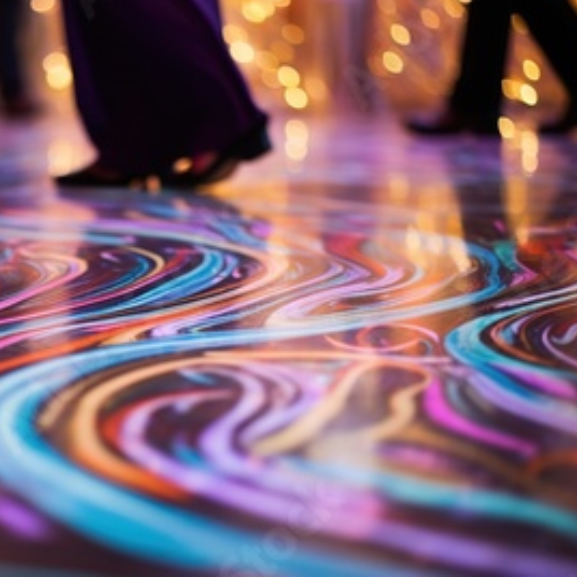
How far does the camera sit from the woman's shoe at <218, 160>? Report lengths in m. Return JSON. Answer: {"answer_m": 3.75}
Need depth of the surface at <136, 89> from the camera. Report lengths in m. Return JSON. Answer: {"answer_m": 3.69}
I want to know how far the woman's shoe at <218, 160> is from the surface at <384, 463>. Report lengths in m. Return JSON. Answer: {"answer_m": 1.75}
